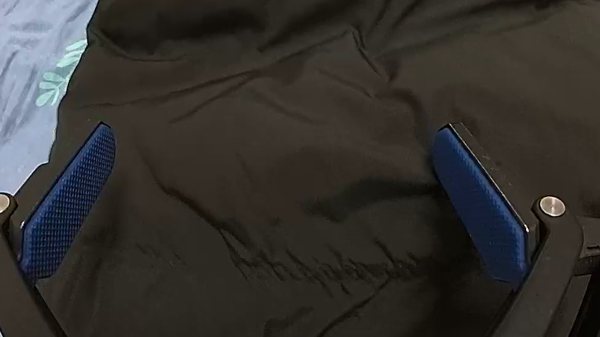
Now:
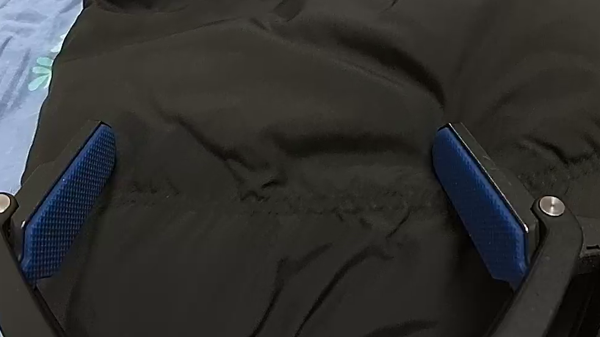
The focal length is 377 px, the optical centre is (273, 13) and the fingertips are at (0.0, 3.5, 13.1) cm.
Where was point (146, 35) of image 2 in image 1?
[148, 87]
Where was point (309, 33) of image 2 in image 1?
[307, 99]
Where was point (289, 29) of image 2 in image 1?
[287, 94]
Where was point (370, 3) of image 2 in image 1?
[369, 76]
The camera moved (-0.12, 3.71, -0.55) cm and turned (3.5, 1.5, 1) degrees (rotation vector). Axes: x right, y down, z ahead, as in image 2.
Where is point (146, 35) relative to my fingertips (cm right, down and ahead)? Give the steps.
Match in image 1: (148, 87)
Lens distortion: small
Corrected for the turn = (148, 87) rotated by (-3.5, -1.5, -1) degrees = (137, 114)
Disparity in y = 114 − 35 = 79 px
Pixels from centre = 114 − 13 = 101 px
Depth = (focal length × move down − pixels from centre × move ahead) / disparity = (377 × 3.71 − 101 × (-0.55)) / 79 = (1398.67 − (-55.55)) / 79 = 1454.22 / 79 = 18.4 cm
Right of the camera ≈ -6.5 cm
Down from the camera ≈ 1.1 cm
From the fingertips = (right, down, depth) − fingertips = (-6.5, 1.1, 18.4) − (0.0, 3.5, 13.1) = (-6.5, -2.4, 5.3) cm
Between the fingers? no
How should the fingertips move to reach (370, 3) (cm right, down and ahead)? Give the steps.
Match in image 1: (369, 76)
Lens distortion: small
Corrected for the turn = (369, 76) rotated by (-3.5, -1.5, -1) degrees = (361, 98)
Disparity in y = 98 − 3 = 95 px
Pixels from centre = 98 − 13 = 85 px
Depth = (focal length × move down − pixels from centre × move ahead) / disparity = (377 × 3.71 − 85 × (-0.55)) / 95 = (1398.67 − (-46.75)) / 95 = 1445.42 / 95 = 15.2 cm
Right of the camera = (x − centre x) × depth / focal length = (370 − 273) × 15.2 / 377 = 3.9 cm
Down from the camera = (y − centre y) × depth / focal length = (3 − 13) × 15.2 / 377 = -0.4 cm
From the fingertips = (right, down, depth) − fingertips = (3.9, -0.4, 15.2) − (0.0, 3.5, 13.1) = (3.9, -3.9, 2.1) cm
Between the fingers? no
